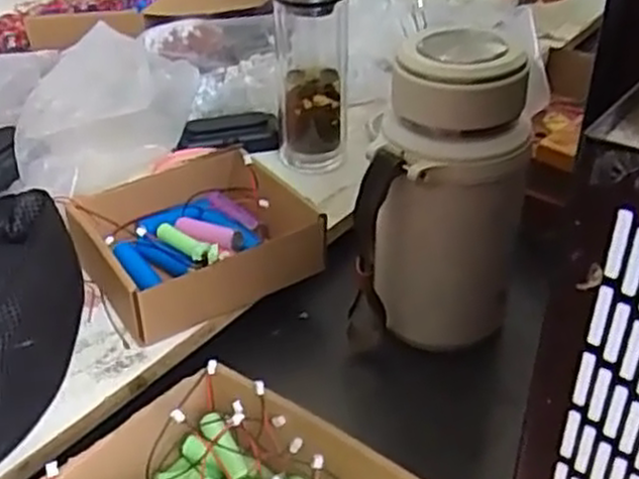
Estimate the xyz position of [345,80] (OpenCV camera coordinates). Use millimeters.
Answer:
(25, -156, 772)

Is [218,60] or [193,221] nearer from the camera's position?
[193,221]

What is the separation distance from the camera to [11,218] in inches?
22.07

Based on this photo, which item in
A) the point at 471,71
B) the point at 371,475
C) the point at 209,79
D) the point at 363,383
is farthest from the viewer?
the point at 209,79

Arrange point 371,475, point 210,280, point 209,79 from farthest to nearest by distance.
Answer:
point 209,79 → point 210,280 → point 371,475

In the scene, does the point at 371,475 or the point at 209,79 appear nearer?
the point at 371,475

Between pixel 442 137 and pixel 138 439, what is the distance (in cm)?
26.4

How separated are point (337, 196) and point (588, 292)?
22.58 inches

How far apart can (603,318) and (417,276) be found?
406mm

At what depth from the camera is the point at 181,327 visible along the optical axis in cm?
55.8

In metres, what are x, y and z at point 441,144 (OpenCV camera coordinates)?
(0.076, -0.060, 0.499)

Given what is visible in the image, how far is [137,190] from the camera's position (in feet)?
2.076

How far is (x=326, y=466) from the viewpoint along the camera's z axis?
44.0cm

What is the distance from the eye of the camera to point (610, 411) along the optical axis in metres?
0.155

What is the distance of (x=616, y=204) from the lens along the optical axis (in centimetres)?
13.3

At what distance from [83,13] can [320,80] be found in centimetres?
40.4

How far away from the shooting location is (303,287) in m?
0.625

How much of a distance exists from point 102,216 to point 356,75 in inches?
11.68

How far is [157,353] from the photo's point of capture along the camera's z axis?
0.540 m

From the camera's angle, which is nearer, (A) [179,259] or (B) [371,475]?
(B) [371,475]

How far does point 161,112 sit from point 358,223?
287mm

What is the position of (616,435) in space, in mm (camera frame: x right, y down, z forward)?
(59, 39, 157)

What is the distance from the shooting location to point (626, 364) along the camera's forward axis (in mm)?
147
